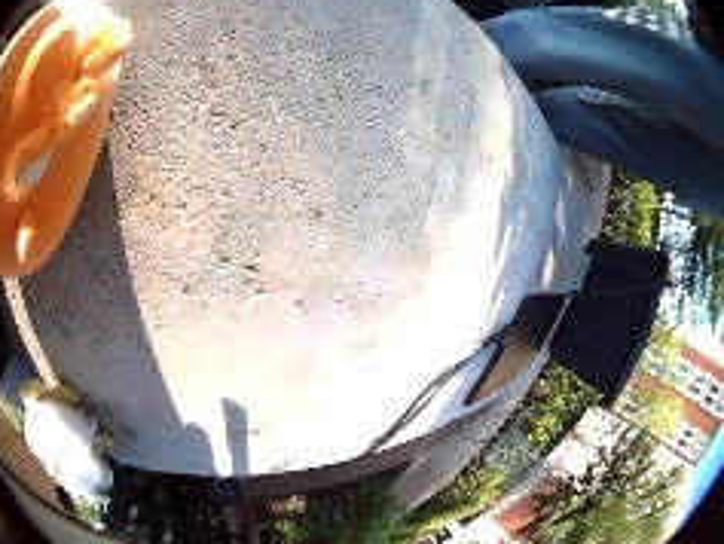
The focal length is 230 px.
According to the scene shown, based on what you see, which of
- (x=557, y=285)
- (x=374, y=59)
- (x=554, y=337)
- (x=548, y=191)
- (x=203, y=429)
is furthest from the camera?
(x=554, y=337)

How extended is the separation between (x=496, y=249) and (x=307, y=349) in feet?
0.777

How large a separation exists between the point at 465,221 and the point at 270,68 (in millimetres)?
204

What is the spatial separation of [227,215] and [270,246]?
0.031 m

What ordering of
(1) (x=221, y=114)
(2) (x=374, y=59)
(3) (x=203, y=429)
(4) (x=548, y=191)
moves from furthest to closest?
(4) (x=548, y=191), (3) (x=203, y=429), (2) (x=374, y=59), (1) (x=221, y=114)

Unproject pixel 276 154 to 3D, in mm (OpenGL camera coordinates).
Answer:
(-49, 66, -116)

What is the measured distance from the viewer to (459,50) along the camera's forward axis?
0.468 ft

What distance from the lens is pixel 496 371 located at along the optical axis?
388mm

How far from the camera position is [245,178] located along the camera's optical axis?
11.3 centimetres

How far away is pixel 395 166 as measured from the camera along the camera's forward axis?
6.08 inches

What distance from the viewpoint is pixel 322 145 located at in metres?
0.126

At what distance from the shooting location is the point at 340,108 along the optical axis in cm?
12.2

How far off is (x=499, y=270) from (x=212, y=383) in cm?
33.0

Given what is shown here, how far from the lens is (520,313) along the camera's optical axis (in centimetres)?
34.4

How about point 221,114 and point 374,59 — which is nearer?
point 221,114

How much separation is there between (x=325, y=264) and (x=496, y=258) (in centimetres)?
21.9

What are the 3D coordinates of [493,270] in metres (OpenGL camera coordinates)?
(0.164, -0.001, -0.267)

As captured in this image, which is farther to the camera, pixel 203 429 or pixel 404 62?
pixel 203 429

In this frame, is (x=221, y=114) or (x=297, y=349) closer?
(x=221, y=114)

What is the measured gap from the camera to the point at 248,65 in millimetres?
88

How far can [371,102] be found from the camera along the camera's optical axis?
0.422ft

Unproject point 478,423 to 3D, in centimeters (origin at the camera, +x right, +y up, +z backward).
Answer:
(131.3, -175.2, -220.9)

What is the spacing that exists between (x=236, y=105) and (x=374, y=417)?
1.087 ft
